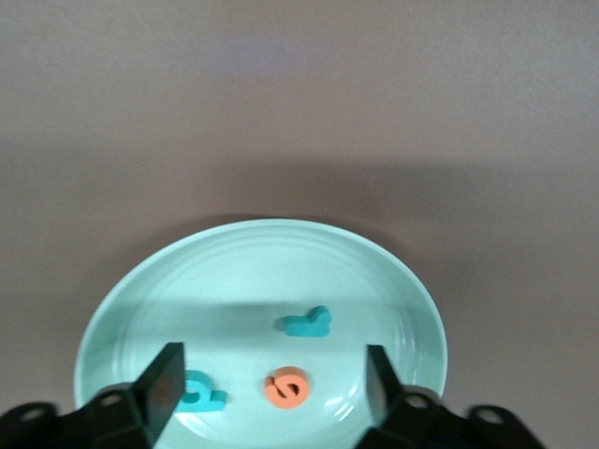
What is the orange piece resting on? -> A pale green plate
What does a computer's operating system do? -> It manages the computer's hardware and lets other programs run on it.
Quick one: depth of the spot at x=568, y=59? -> 18.6 centimetres
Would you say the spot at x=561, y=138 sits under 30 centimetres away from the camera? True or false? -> true
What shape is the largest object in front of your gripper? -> It is round, though it looks like an oval from this angle.
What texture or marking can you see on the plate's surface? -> Faint concentric rings near the rim
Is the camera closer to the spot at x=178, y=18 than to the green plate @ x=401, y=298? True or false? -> true
